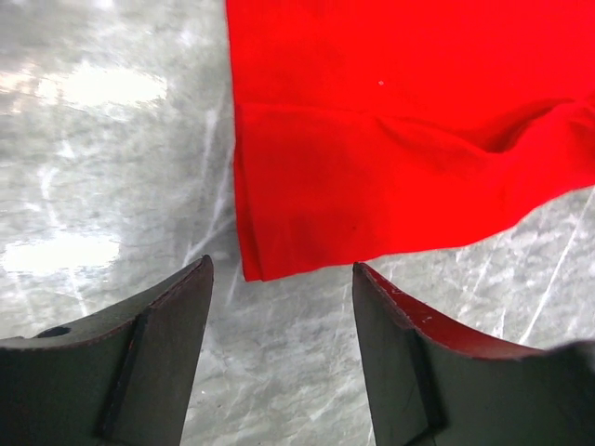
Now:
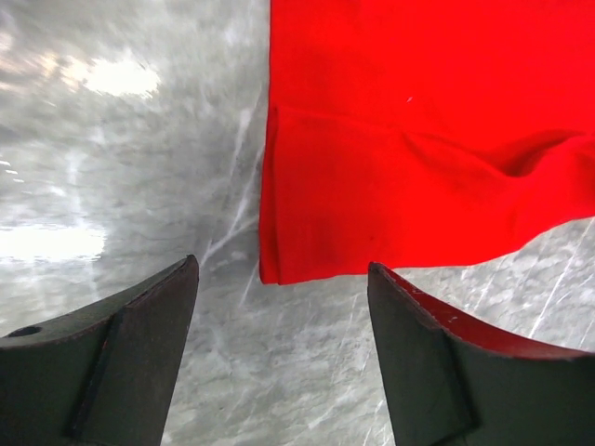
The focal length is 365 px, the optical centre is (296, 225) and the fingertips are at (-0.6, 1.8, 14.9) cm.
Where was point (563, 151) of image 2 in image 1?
[552, 122]
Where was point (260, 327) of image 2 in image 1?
[250, 324]
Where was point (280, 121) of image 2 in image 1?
[244, 119]
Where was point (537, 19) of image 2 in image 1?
out of view
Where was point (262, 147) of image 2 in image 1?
[232, 145]
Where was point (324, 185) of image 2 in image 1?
[299, 178]
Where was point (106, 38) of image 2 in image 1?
[63, 53]
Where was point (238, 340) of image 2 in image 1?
[229, 338]
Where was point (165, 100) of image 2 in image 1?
[128, 109]
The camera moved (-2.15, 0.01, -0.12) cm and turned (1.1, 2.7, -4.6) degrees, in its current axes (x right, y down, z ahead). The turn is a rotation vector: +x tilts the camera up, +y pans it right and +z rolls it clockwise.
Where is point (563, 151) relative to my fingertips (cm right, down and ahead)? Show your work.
Match in image 1: (552, 122)
Lens distortion: small
Without the rotation = (552, 122) rotated by (-1.1, -2.7, 4.6) degrees = (533, 152)
Disparity in x = 533 - 563 = -30 px
Pixels from centre = 533 - 296 = 237 px
Depth = (focal length * move right - pixels from centre * move ahead) / disparity = (365 * (-2.15) - 237 * (-0.12)) / (-30) = (-784.75 - (-28.44)) / (-30) = -756.31 / (-30) = 25.2 cm
Right of the camera: about 18.7 cm
Down from the camera: about -5.2 cm
Offset = (right, down, depth) - fingertips = (18.7, -5.2, 25.2) - (-0.6, 1.8, 14.9) = (19.3, -7.0, 10.3) cm
Between the fingers? no
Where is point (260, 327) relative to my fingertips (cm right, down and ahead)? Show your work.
Match in image 1: (250, 324)
Lens distortion: small
Without the rotation = (250, 324) rotated by (-1.1, -2.7, 4.6) degrees = (224, 328)
Disparity in x = 224 - 260 = -36 px
Pixels from centre = 224 - 296 = -72 px
Depth = (focal length * move right - pixels from centre * move ahead) / disparity = (365 * (-2.15) - (-72) * (-0.12)) / (-36) = (-784.75 - 8.64) / (-36) = -793.39 / (-36) = 22.0 cm
Right of the camera = (x - centre x) * depth / focal length = (260 - 296) * 22.0 / 365 = -2.2 cm
Down from the camera = (y - centre y) * depth / focal length = (327 - 225) * 22.0 / 365 = 6.1 cm
Offset = (right, down, depth) - fingertips = (-2.2, 6.1, 22.0) - (-0.6, 1.8, 14.9) = (-1.6, 4.3, 7.1) cm
Between the fingers? no
